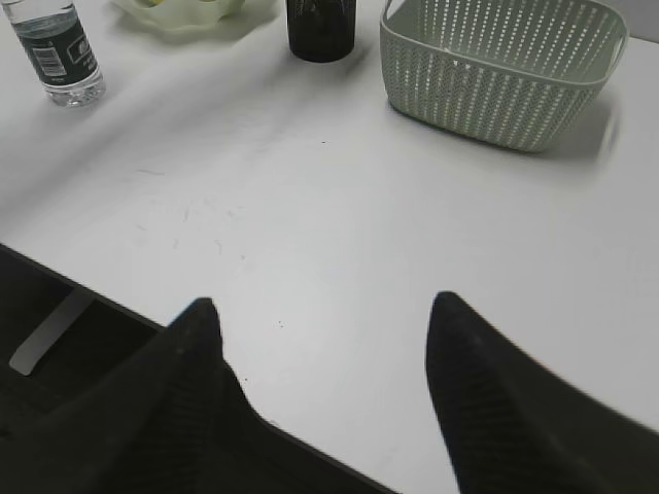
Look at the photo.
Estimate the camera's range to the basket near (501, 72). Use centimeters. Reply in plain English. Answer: About 41.5 centimeters.
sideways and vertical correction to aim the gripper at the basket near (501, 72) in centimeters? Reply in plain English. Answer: 14.9 centimeters right and 1.7 centimeters up should do it.
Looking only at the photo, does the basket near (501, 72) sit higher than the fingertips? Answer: Yes.
